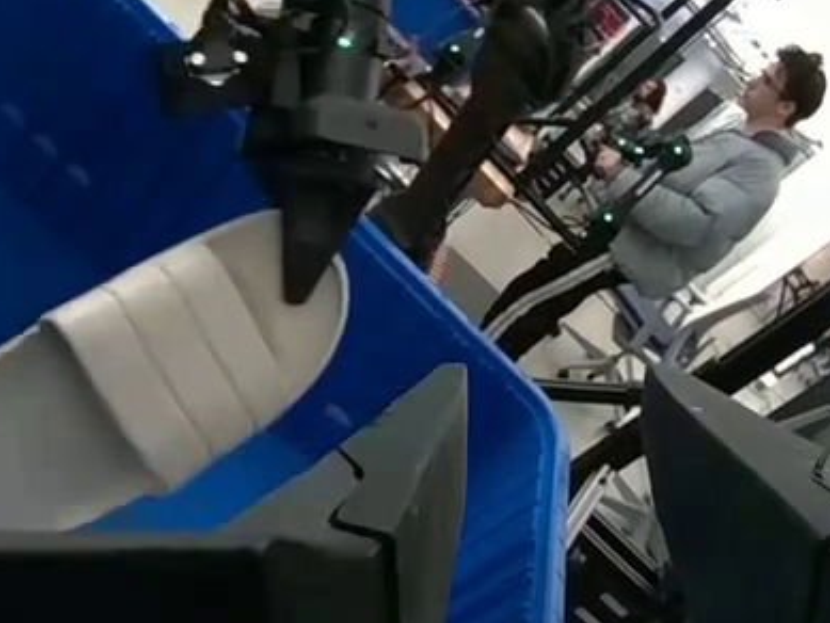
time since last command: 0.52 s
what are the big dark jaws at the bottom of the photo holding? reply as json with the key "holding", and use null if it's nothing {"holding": null}
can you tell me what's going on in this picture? a pale slide sandal is in a blue plastic bin with a black robot gripper at its open end, while someone in a grey puffy jacket stands in the background.
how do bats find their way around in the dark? most bats use echolocation, making sounds and listening for the echoes.
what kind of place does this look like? an indoor lab or workshop
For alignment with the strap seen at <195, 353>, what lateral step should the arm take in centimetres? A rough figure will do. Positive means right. -16
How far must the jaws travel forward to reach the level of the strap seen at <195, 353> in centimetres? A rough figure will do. 21
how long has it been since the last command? 0.52 s
